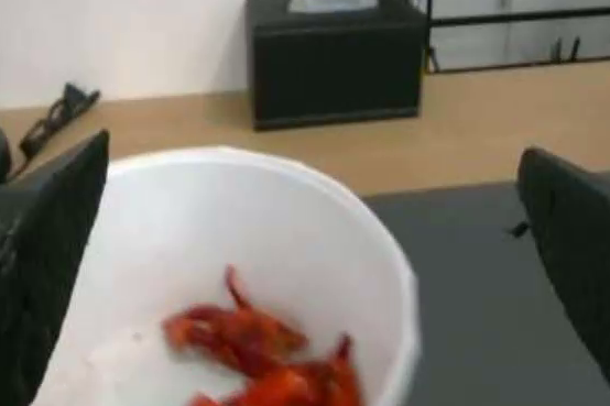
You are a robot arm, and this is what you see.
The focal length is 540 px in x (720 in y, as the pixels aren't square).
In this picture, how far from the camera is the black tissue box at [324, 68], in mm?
It's roughly 626 mm from the lens.

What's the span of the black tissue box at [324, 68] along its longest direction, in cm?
About 20.8 cm, I think.

